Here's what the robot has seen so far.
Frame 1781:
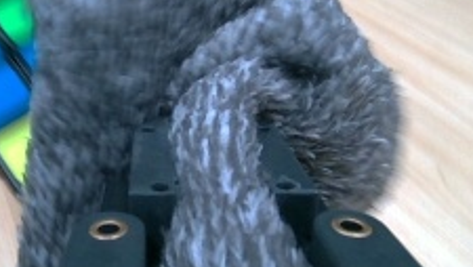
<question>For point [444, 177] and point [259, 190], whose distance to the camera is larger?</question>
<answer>Looks like point [444, 177].</answer>
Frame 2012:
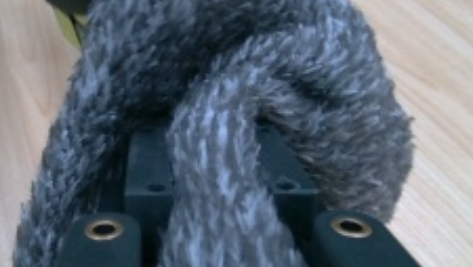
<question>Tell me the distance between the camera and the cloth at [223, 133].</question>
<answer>Looks like 84 mm.</answer>
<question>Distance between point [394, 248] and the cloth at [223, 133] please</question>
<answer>33 mm</answer>
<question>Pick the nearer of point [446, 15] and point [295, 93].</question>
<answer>That's point [295, 93].</answer>
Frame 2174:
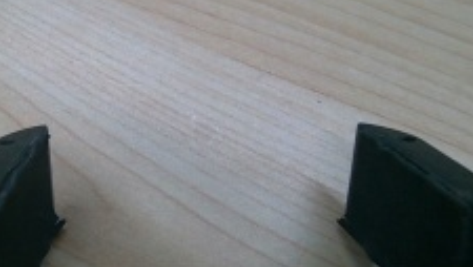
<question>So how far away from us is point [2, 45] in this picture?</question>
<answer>About 126 mm.</answer>
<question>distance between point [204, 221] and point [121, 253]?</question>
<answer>Straight line: 21 mm.</answer>
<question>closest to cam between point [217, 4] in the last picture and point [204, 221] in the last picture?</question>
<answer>Closer: point [204, 221] in the last picture</answer>
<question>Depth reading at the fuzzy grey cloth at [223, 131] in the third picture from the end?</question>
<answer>Roughly 83 mm.</answer>
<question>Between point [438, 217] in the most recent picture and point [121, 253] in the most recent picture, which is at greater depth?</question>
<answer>Point [121, 253] in the most recent picture is further away.</answer>
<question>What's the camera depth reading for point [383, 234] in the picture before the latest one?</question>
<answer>Roughly 75 mm from the viewpoint.</answer>
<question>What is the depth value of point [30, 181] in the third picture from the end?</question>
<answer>Depth: 85 mm.</answer>
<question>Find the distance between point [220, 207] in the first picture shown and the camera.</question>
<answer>It's 72 mm away.</answer>
